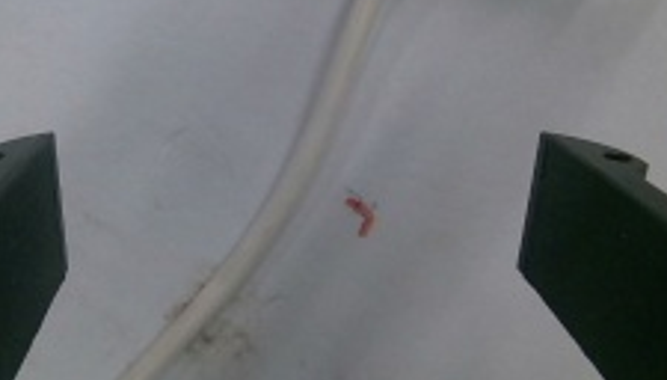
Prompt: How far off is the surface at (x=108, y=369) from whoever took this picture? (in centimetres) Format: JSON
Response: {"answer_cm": 18.1}

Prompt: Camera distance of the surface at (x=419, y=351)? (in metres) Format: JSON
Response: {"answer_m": 0.180}

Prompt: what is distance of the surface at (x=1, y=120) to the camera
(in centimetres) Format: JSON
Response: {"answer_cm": 18.5}

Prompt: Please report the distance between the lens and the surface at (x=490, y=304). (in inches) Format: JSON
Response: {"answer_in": 7.1}

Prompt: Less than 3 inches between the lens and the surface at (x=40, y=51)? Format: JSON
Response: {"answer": false}

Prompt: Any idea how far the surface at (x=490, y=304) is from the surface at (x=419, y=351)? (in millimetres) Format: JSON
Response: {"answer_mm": 23}

